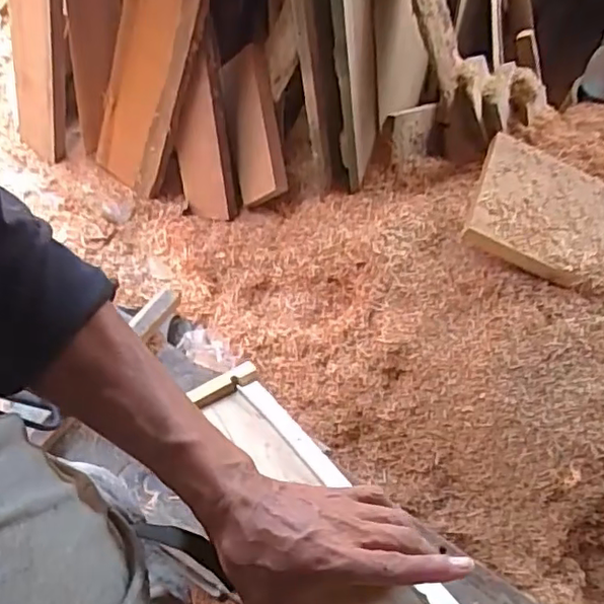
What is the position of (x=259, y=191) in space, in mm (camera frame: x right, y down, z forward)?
(-109, -255, 1651)

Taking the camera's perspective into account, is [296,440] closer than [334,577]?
No

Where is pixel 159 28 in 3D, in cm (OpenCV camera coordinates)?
(-33.6, -60.3, 160.3)

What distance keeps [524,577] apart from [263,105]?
1.197 metres

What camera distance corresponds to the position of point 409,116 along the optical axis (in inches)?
61.29

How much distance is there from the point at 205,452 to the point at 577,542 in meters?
1.029

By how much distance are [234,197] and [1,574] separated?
1502 millimetres

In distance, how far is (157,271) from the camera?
162.5cm

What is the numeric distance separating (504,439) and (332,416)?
34.1 centimetres

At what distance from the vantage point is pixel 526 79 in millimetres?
1525

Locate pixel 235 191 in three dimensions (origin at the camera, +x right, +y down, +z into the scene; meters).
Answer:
(-0.175, -0.261, 1.690)

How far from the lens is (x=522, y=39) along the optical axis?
161.1 centimetres

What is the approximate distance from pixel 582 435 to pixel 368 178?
735 millimetres

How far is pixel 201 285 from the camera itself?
154.6 cm

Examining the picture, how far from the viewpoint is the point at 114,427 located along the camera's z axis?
387mm

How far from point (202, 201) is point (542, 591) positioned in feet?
4.166

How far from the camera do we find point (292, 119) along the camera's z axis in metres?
1.734

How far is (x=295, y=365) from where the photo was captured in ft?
4.281

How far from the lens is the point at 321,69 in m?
1.345
